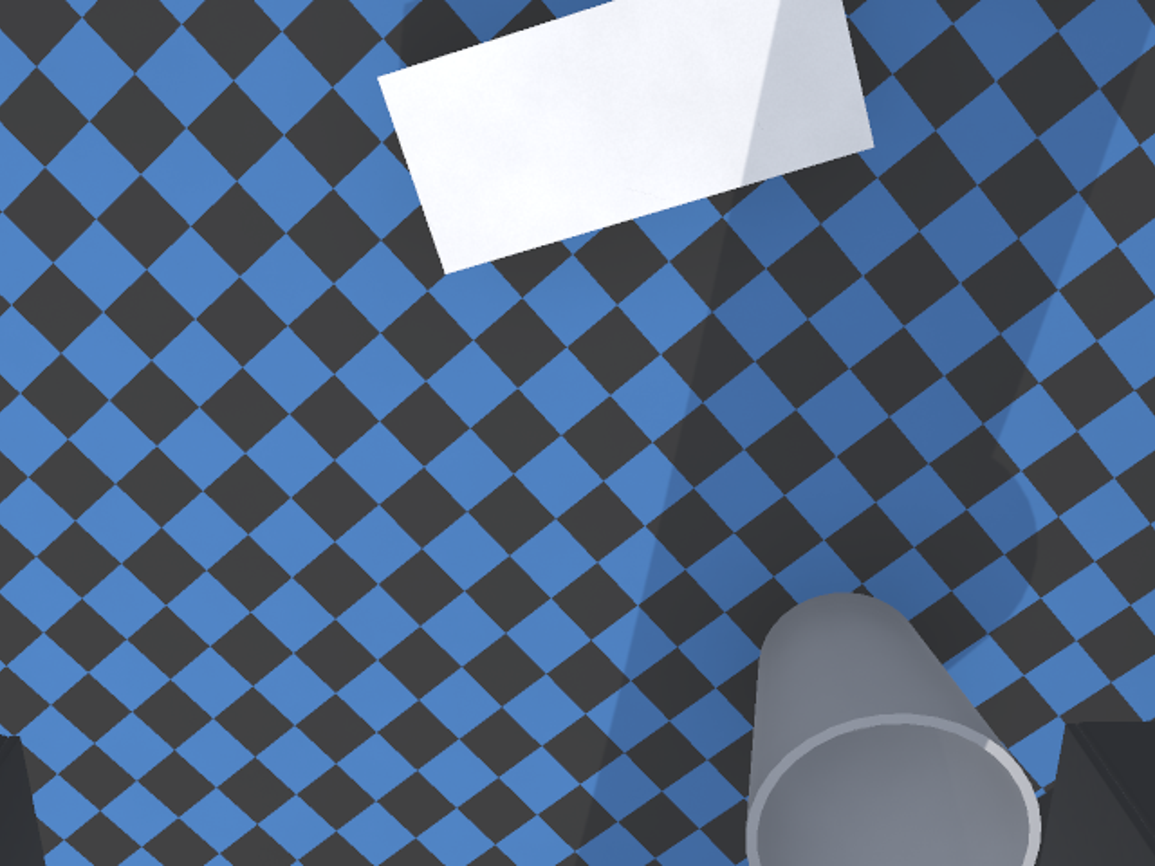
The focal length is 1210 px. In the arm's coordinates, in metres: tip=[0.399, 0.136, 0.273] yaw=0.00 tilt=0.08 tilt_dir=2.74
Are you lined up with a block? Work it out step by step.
Block: at (621, 116)
Spot straight below the gripper: (617, 212)
Offset right in the image ~ 0.002 m
Offset up in the image ~ 0.030 m
Image right, in the arm's axes = (cos(yaw), sin(yaw)) = (cos(0.00), sin(0.00)) = (1.000, 0.000)
Image up, in the arm's axes = (-sin(yaw), cos(yaw)) = (0.000, 1.000)
Move = offset right * image right + offset up * image up = 0.002 * (1.000, 0.000) + 0.030 * (0.000, 1.000) = (0.002, 0.030) m
Target = tip + move = (0.399, 0.136) + (0.002, 0.030) = (0.401, 0.166) m
Length of the move = sqrt(0.002**2 + 0.030**2) = 0.030 m
Lined up (within 0.02 m)? 0.030 >= 0.02, so no
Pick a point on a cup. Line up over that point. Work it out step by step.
Cup: at (877, 769)
Spot straight below the gripper: (617, 212)
Offset right in the image ~ 0.087 m
Offset up in the image ~ -0.174 m
Image right, in the arm's axes = (cos(yaw), sin(yaw)) = (cos(0.00), sin(0.00)) = (1.000, 0.000)
Image up, in the arm's axes = (-sin(yaw), cos(yaw)) = (0.000, 1.000)
Move = offset right * image right + offset up * image up = 0.087 * (1.000, 0.000) + (-0.174) * (0.000, 1.000) = (0.087, -0.174) m
Target = tip + move = (0.399, 0.136) + (0.087, -0.174) = (0.486, -0.038) m
Length of the move = sqrt(0.087**2 + (-0.174)**2) = 0.195 m
Lined up already (within 0.02 m)? 0.195 >= 0.02, so no
